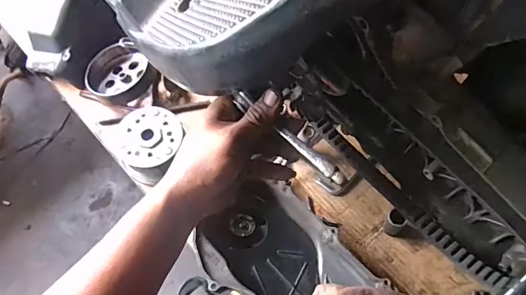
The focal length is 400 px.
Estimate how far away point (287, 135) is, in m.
0.340
